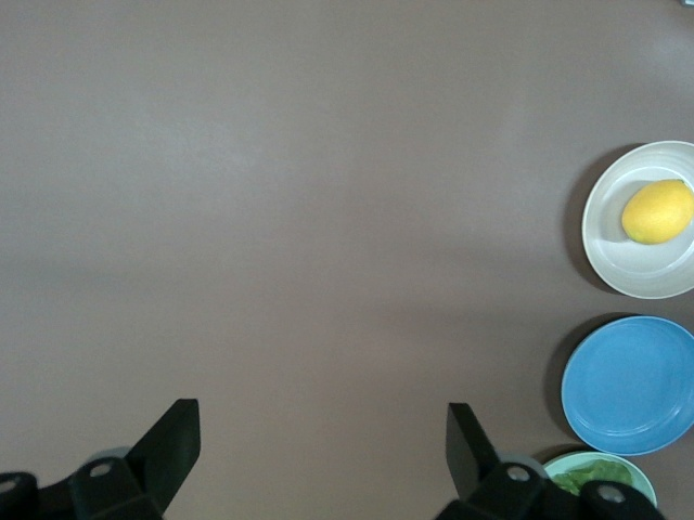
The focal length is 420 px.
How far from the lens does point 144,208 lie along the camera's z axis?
0.53 meters

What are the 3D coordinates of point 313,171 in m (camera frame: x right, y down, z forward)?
(-0.046, -0.117, 0.529)

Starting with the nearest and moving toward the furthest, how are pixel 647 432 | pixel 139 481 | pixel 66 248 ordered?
pixel 139 481 → pixel 66 248 → pixel 647 432

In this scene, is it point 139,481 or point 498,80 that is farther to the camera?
point 498,80

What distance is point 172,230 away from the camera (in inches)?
21.12

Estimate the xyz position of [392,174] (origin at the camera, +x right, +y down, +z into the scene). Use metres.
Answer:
(0.052, -0.113, 0.531)

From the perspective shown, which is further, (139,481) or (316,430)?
(316,430)

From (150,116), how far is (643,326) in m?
0.69

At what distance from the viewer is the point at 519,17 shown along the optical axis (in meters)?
0.51

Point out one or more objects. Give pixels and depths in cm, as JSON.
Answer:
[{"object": "yellow lemon", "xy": [657, 211], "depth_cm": 47.4}]

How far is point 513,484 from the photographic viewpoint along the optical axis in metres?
0.10

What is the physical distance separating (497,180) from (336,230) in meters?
0.21

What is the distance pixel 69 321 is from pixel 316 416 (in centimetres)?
35.1

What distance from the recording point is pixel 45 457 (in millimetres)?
579

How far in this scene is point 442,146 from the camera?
1.728ft

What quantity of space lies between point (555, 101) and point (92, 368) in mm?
696

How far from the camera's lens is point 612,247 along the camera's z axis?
0.54 m

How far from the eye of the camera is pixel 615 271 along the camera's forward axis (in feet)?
1.77
